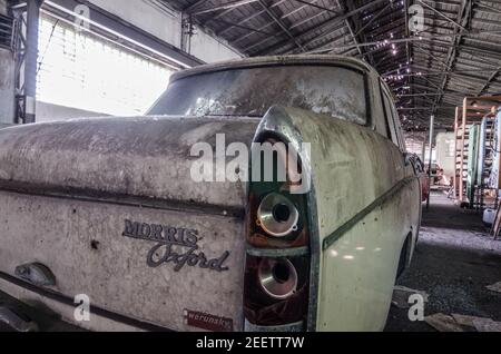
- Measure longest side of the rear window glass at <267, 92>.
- 1.12 metres
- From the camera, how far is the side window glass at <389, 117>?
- 2.84 metres
